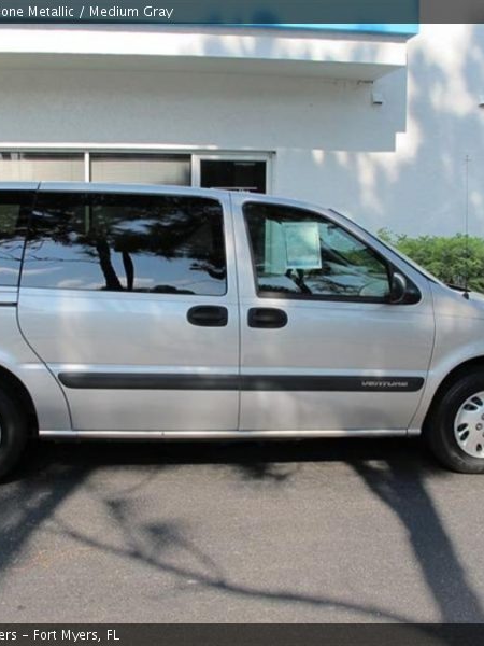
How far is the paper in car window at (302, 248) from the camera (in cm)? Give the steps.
Edge pixels: (302, 221), (302, 270)
Real size ≈ 30.8 cm
Size in pixels = 270 - 221 = 49 px
Focal length ≈ 700 px
Depth = focal length × real size / size in pixels = 700 × 30.8 / 49 = 440.0 cm
